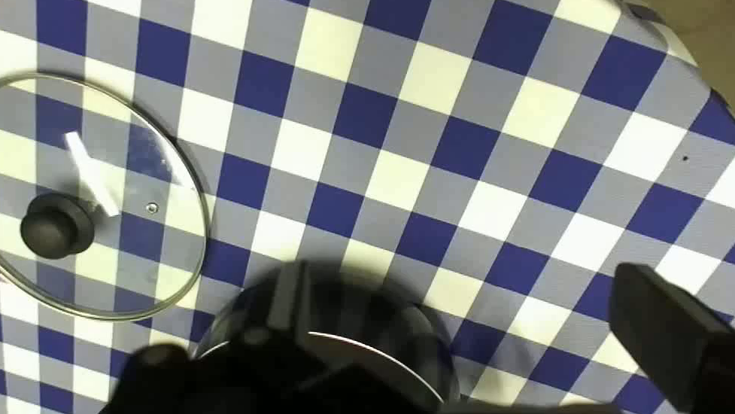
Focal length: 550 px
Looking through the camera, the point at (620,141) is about 16 in away.
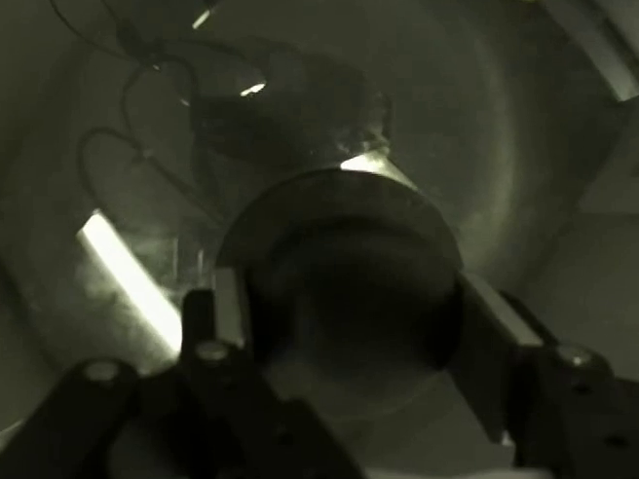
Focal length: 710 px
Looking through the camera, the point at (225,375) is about 5 in away.
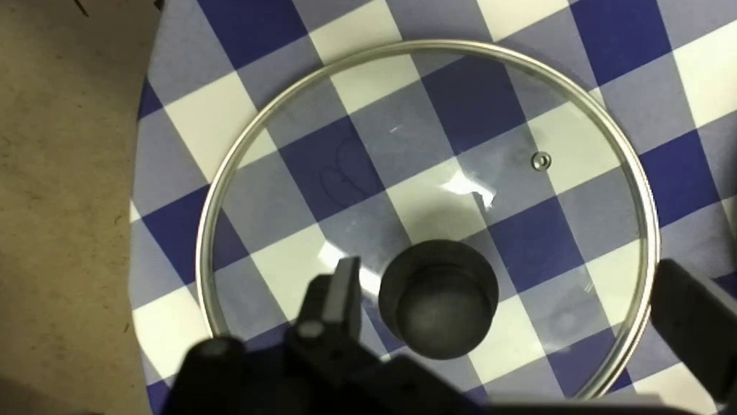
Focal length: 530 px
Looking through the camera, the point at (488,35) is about 10 in away.
